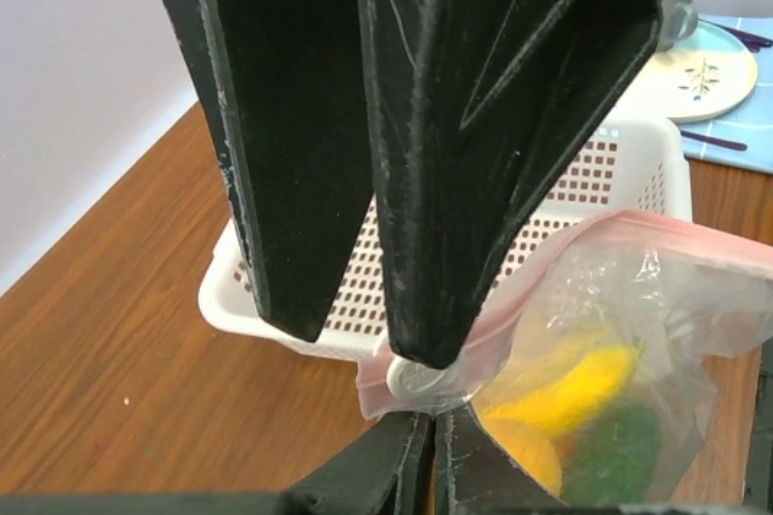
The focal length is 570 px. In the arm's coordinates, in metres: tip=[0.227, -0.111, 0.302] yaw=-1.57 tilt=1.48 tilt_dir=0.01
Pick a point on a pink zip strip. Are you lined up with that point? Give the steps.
Pink zip strip: pixel (678, 243)
Going straight down, the gripper lands at: (438, 391)
Gap right in the picture ≈ 0.083 m
Gap up in the picture ≈ 0.072 m
Picture right, in the arm's axes = (cos(yaw), sin(yaw)) = (cos(-1.57), sin(-1.57)) = (0.001, -1.000)
Picture up, in the arm's axes = (-sin(yaw), cos(yaw)) = (1.000, 0.001)
Move = gap right * picture right + gap up * picture up = 0.083 * (0.001, -1.000) + 0.072 * (1.000, 0.001) = (0.072, -0.083) m
Target = tip + move = (0.227, -0.111) + (0.072, -0.083) = (0.299, -0.194) m
Length of the move = sqrt(0.072^2 + (-0.083)^2) = 0.110 m
Lined up (within 0.02 m)? 0.110 >= 0.02, so no
